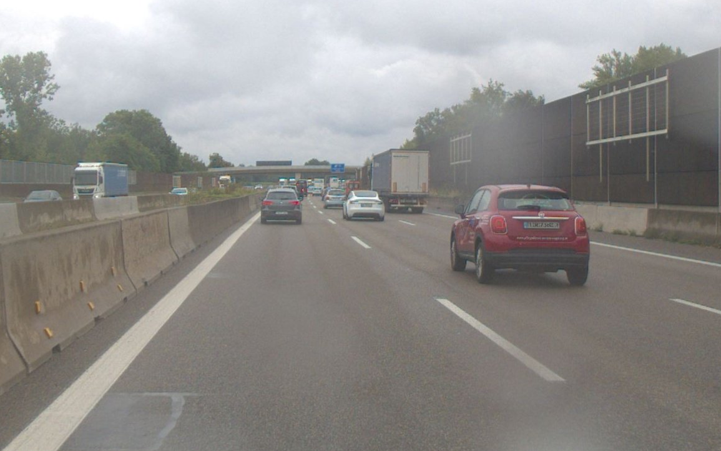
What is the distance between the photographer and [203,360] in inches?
342

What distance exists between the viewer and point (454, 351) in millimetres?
9473

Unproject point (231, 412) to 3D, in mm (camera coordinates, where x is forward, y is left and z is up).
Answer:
(6762, 864, -1191)

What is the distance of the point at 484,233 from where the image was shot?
54.9 feet

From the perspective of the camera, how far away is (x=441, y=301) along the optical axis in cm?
1353

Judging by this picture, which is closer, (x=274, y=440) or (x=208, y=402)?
(x=274, y=440)

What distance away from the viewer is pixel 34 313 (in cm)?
853

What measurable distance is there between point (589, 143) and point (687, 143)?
11642mm

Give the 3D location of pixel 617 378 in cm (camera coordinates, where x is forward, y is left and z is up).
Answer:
(824, -205, -116)

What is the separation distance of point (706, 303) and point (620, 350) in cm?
474

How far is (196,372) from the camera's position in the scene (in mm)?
8149

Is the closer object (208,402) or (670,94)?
(208,402)

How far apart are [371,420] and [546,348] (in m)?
3.68

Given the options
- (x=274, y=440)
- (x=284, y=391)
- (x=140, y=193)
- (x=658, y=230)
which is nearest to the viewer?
(x=274, y=440)

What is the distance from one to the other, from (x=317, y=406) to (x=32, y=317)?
2.99 meters

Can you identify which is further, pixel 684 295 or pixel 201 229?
pixel 201 229

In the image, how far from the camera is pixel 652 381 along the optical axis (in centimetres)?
815

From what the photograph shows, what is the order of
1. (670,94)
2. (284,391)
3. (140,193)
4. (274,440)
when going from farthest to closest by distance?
(140,193) > (670,94) > (284,391) > (274,440)

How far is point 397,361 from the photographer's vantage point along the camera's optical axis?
8.81 meters

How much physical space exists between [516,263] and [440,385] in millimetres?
7488

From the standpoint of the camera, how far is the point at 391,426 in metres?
6.45

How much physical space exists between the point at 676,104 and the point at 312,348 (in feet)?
106

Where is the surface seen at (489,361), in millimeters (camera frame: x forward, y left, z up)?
(8857, -1117, -1121)
